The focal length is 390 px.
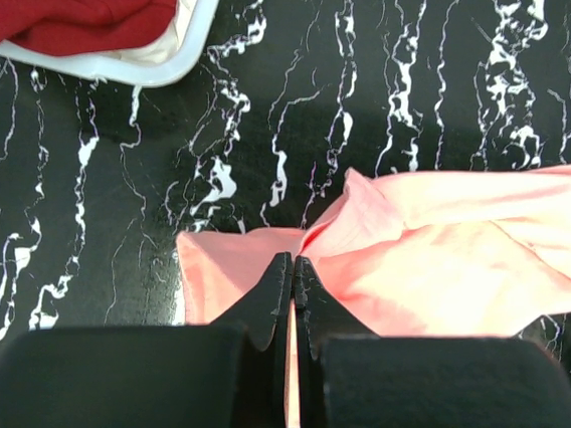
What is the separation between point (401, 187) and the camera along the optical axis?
13.19 inches

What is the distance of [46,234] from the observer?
35.4 centimetres

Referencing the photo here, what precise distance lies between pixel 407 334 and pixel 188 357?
13.10 inches

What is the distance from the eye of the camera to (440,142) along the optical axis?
37.6 cm

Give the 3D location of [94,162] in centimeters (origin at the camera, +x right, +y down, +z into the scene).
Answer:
(-17.2, -4.7, 36.0)

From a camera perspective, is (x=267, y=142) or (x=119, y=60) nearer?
(x=119, y=60)

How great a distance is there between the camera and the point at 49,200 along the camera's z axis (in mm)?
356

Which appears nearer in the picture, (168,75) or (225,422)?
(225,422)

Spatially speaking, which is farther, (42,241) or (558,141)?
(558,141)

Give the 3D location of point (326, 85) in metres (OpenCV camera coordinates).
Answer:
(0.039, -0.123, 0.375)

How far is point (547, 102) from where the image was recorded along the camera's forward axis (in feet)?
1.26

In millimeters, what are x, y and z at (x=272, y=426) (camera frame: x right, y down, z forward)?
(-2, 38, 69)

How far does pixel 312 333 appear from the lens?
0.257 ft

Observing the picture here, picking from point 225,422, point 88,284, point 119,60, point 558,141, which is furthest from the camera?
point 558,141

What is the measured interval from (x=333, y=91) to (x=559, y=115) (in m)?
0.23

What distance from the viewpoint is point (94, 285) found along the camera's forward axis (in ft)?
1.16

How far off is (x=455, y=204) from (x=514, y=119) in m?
0.13

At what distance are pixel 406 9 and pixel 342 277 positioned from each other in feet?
0.89

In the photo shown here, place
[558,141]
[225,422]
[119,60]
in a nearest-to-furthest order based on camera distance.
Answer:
[225,422] < [119,60] < [558,141]

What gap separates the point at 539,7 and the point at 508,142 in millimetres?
147

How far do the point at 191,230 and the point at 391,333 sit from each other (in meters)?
0.20

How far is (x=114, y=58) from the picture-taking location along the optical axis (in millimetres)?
262

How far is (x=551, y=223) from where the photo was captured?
356 mm
